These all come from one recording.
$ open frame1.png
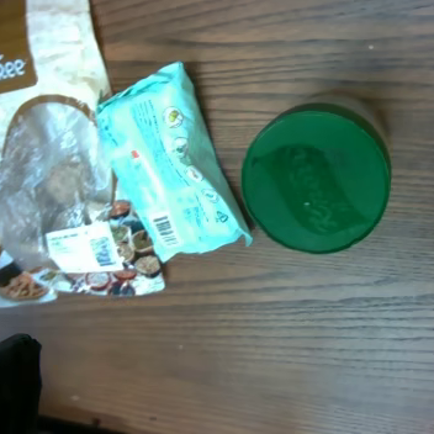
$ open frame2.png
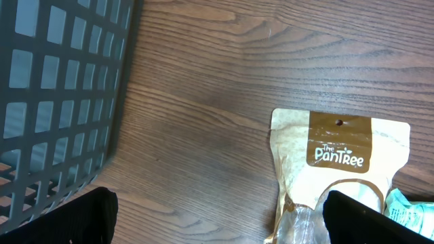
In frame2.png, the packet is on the right.
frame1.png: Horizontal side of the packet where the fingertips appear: right
